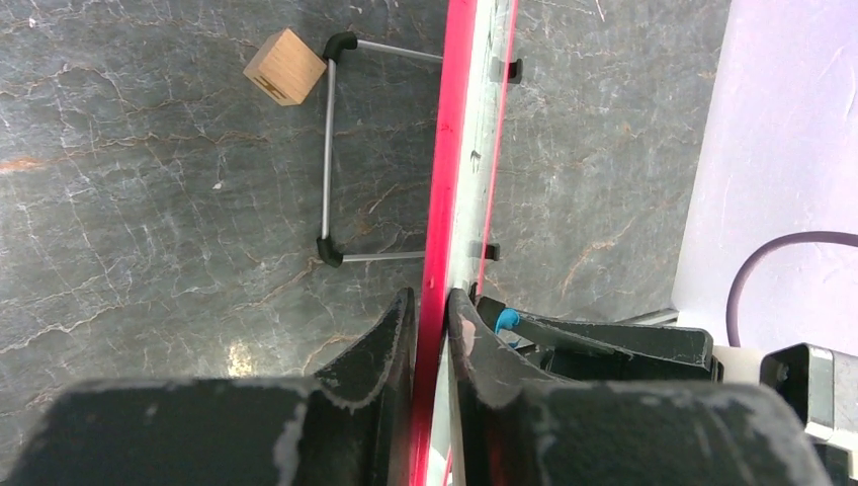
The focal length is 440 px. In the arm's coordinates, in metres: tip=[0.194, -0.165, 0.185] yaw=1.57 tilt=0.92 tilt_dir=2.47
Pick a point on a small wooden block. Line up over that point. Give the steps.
Small wooden block: pixel (284, 70)
Spot straight below the gripper: (259, 229)
Error right in the picture ~ 0.014 m
Error up in the picture ~ 0.096 m
Picture right, in the arm's axes = (cos(yaw), sin(yaw)) = (cos(1.57), sin(1.57)) = (0.001, 1.000)
Picture up, in the arm's axes = (-sin(yaw), cos(yaw)) = (-1.000, 0.001)
Move = error right * picture right + error up * picture up = 0.014 * (0.001, 1.000) + 0.096 * (-1.000, 0.001) = (-0.096, 0.014) m
New position = tip + move = (0.194, -0.165) + (-0.096, 0.014) = (0.098, -0.151) m
Length of the move = sqrt((-0.096)**2 + 0.014**2) = 0.097 m
Lined up already (within 0.02 m)? 0.097 >= 0.02, so no
